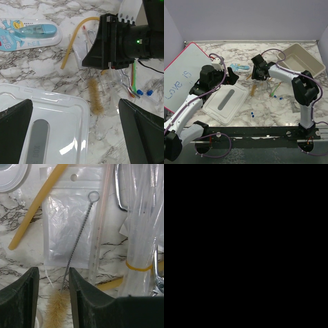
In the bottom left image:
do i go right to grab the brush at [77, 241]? Yes.
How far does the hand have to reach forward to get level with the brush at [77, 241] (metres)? 0.03
